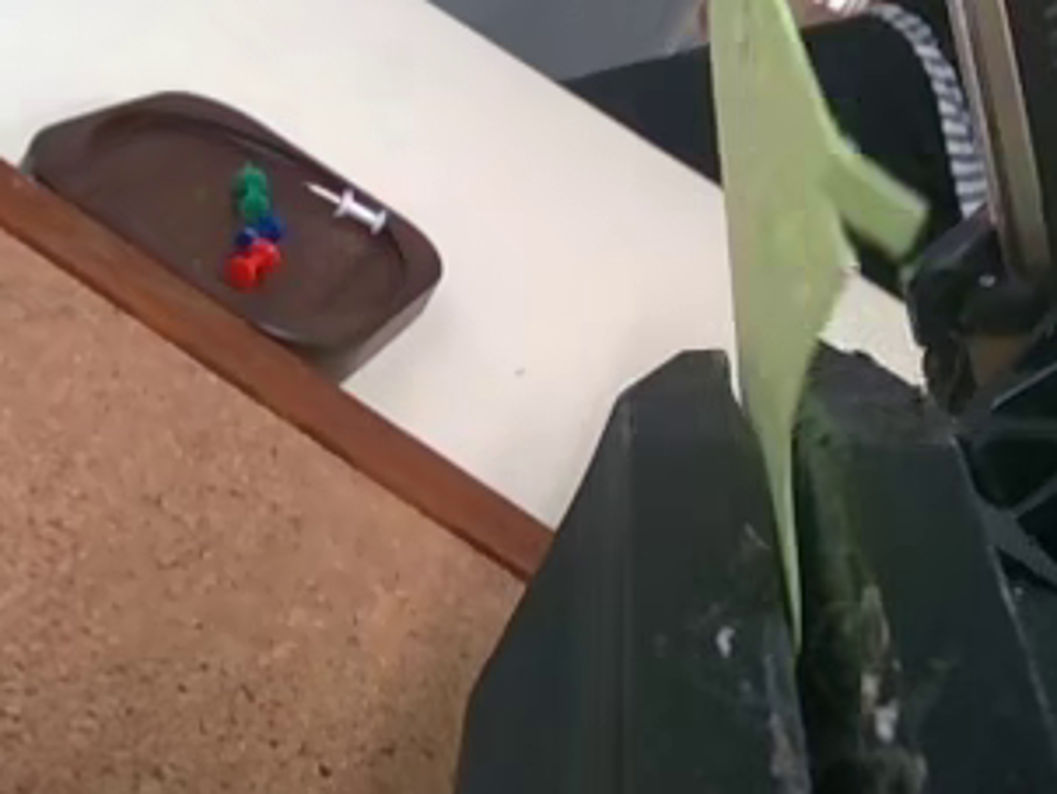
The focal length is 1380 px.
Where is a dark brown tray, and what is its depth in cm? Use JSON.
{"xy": [152, 162], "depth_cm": 33.3}
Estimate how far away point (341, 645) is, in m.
0.229
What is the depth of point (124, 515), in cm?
22.7
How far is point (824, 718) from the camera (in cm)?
6.4
